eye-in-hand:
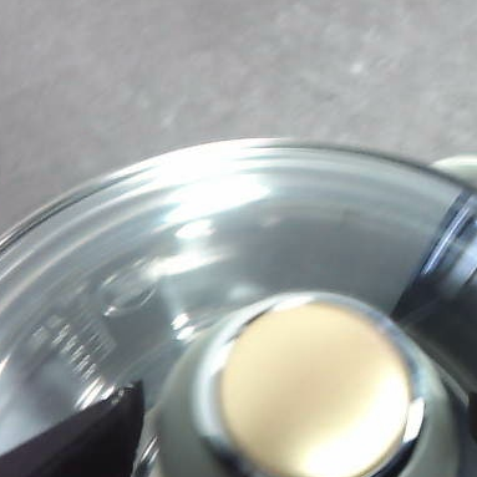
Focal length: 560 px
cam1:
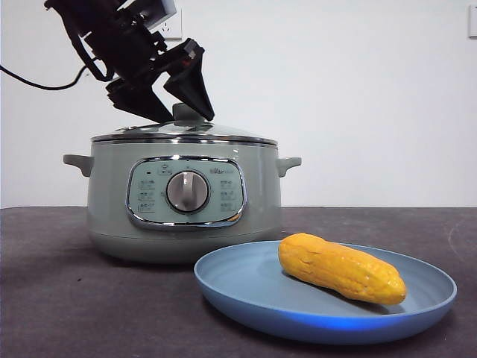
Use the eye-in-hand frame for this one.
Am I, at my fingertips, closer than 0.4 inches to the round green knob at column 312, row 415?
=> no
